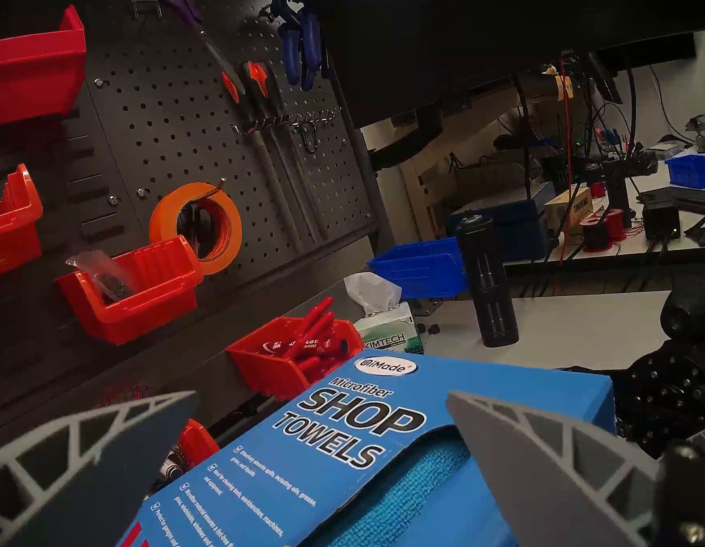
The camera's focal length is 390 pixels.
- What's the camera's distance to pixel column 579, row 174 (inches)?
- About 54.2 inches
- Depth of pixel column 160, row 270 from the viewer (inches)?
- About 15.3 inches
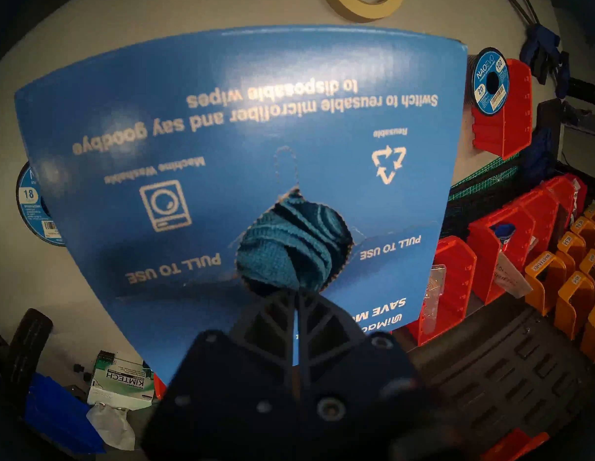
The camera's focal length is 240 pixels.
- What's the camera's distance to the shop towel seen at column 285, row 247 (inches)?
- About 4.0 inches
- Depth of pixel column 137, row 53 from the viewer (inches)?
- About 2.3 inches
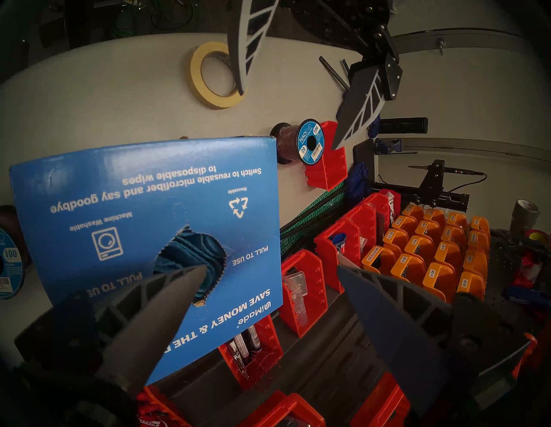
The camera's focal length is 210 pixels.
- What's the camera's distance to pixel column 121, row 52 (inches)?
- About 10.0 inches
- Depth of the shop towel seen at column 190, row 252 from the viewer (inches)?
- About 5.8 inches
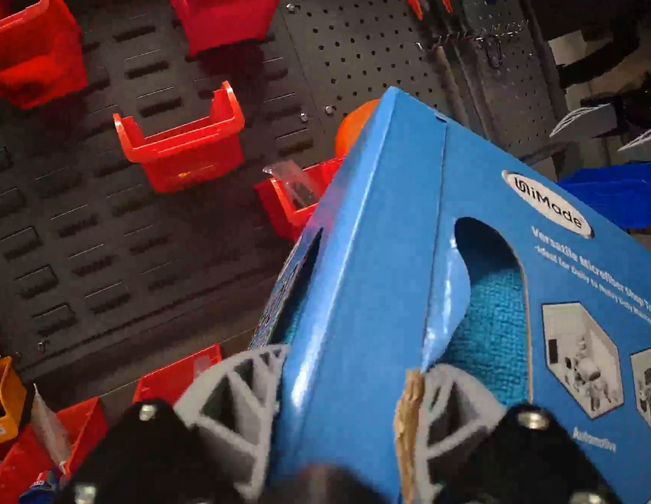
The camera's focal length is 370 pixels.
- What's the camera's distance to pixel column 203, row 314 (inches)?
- About 18.8 inches
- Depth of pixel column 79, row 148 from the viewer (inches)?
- About 16.4 inches
